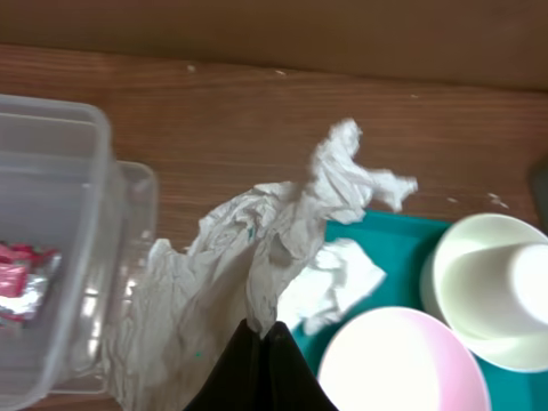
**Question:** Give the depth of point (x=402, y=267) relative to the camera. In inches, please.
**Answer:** It's about 13.2 inches away.

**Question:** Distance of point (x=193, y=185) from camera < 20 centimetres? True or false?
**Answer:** false

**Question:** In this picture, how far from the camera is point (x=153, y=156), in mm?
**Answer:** 351 millimetres from the camera.

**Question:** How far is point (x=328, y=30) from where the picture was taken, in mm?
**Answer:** The depth is 350 millimetres.

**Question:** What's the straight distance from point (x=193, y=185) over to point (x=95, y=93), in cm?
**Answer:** My estimate is 14.4 centimetres.

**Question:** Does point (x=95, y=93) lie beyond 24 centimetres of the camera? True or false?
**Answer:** true

